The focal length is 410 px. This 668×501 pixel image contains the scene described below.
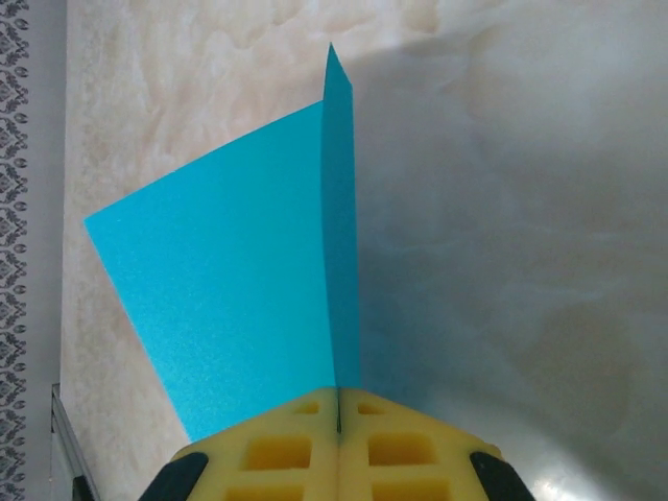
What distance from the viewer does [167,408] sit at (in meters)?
0.268

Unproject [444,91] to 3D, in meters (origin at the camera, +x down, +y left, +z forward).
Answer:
(-0.045, -0.030, 0.112)

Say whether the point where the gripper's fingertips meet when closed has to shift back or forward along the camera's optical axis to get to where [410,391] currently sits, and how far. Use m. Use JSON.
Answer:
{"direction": "forward", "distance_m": 0.028}

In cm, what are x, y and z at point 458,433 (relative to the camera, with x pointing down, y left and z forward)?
(3.1, -2.1, 7.0)

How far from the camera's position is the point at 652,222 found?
7.8 centimetres

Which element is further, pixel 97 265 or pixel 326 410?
pixel 97 265

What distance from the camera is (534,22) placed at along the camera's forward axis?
93mm

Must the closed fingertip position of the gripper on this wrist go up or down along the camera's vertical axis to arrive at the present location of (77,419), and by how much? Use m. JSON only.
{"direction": "down", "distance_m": 0.161}

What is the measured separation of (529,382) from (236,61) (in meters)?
0.183

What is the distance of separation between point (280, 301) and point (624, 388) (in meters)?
0.078

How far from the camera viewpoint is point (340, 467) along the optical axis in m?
0.061

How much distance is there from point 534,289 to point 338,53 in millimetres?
102

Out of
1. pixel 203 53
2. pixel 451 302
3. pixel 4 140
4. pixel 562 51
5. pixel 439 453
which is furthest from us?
pixel 4 140

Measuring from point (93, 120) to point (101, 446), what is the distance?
32.4 cm

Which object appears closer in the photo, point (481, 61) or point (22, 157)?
point (481, 61)

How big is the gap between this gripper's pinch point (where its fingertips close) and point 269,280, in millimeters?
36

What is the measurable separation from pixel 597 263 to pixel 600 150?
23 millimetres

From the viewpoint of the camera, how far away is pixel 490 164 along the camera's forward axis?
10.2 centimetres

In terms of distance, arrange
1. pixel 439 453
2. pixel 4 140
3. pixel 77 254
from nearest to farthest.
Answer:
1. pixel 439 453
2. pixel 77 254
3. pixel 4 140

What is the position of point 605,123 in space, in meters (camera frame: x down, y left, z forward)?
(-0.027, -0.056, 0.084)

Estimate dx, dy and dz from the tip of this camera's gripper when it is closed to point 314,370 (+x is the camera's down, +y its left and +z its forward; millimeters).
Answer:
(-6, 6, 12)

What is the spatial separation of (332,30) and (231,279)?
97mm

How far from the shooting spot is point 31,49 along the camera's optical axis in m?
0.540

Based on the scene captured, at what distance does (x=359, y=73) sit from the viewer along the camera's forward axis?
135 mm

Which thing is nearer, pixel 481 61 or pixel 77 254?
pixel 481 61

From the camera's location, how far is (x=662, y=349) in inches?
3.04

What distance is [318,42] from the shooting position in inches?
5.91
